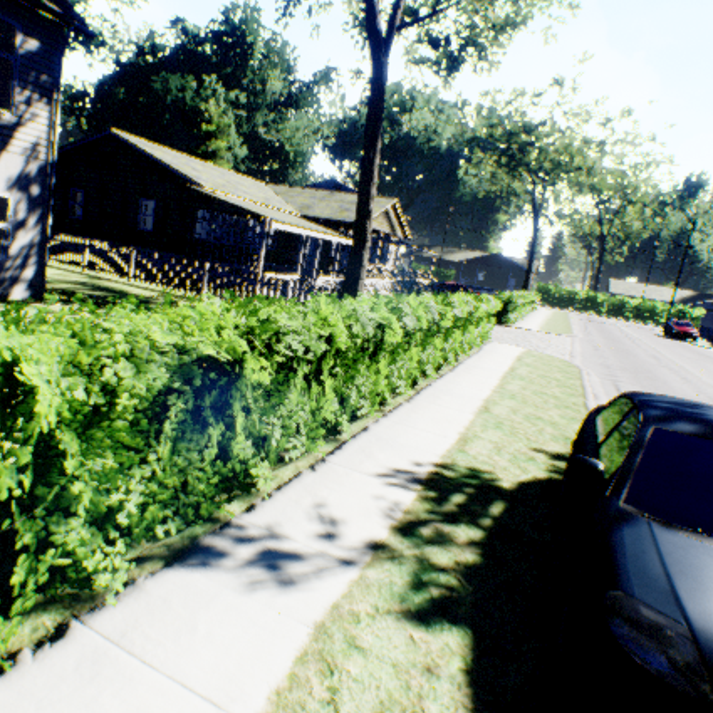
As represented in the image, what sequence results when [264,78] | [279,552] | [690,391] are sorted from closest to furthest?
[279,552] → [690,391] → [264,78]

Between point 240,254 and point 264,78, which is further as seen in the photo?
point 264,78

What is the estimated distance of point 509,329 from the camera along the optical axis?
29.2 m

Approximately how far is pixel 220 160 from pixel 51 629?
64.1 m

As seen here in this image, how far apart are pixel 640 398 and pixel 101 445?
467 centimetres

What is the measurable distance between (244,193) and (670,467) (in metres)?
28.2

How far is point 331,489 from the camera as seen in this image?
5.56m

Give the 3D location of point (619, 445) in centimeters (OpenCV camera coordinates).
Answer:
(214, 72, 463)

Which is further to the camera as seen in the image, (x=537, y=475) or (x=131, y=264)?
(x=131, y=264)

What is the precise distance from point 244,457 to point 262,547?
87cm

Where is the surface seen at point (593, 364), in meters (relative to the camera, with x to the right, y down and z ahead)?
(8.52, 0.26, 20.41)

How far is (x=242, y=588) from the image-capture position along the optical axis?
3.72 m

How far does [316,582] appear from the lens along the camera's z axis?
3.96 metres

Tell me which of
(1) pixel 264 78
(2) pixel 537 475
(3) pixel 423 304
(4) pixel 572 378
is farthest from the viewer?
(1) pixel 264 78

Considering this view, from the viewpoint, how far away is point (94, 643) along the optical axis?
9.72 feet

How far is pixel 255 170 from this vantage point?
72.7m

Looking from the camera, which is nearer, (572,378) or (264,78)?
(572,378)

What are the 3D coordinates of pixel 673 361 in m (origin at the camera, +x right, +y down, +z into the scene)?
(15.24, 0.17, 27.48)

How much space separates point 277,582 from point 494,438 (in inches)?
208

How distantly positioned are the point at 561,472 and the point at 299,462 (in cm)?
367

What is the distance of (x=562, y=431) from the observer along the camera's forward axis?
9.62 m

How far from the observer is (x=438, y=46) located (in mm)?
19170

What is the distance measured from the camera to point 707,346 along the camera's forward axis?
44.2 m
